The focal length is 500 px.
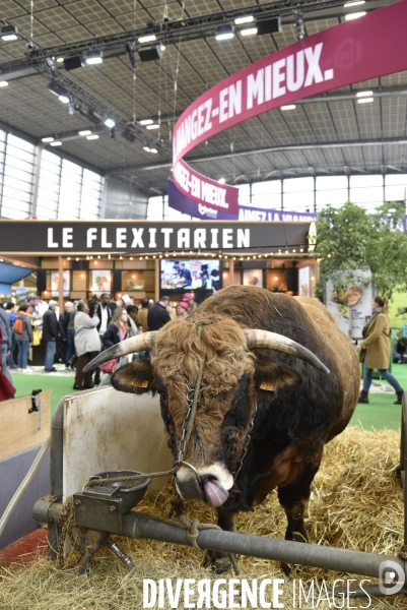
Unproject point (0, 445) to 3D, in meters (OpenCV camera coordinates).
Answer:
(-1.32, 0.91, 3.26)

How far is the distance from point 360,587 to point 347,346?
2162 mm

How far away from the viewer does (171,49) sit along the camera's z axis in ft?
51.7

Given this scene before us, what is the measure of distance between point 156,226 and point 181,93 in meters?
7.25

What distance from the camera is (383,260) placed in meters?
11.1

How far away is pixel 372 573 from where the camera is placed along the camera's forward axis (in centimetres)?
159

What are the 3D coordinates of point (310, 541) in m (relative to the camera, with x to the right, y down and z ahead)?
(0.67, 1.48, 3.16)

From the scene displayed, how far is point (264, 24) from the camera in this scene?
39.9 ft

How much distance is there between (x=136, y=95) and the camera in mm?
19438

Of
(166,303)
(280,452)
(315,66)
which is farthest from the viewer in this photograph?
(166,303)

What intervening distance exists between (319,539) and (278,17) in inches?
483

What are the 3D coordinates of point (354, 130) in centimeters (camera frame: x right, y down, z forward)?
(699, -804, 2323)

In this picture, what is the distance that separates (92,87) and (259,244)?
9.45 metres

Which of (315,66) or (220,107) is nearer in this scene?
(315,66)

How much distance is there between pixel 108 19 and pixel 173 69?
3879mm

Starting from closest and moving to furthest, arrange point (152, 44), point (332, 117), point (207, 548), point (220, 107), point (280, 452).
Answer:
point (207, 548)
point (280, 452)
point (220, 107)
point (152, 44)
point (332, 117)

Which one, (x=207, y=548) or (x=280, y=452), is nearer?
(x=207, y=548)

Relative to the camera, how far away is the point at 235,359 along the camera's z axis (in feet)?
6.76

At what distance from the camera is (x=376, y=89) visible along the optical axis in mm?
18719

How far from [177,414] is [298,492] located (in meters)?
1.37

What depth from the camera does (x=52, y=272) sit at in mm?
16625

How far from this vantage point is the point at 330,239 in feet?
34.7
